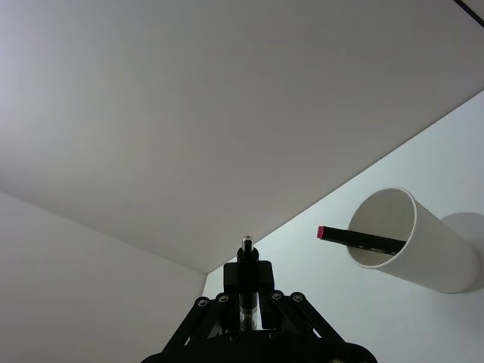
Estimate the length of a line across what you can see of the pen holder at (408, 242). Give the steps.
True size ≈ 7.3 cm
Opposite edges: (406, 280), (428, 210)
Size in pixels = sqrt((428 - 406)^2 + (280 - 210)^2) = 73 px
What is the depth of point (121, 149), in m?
0.61
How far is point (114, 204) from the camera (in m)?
0.79
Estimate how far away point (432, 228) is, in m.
0.27
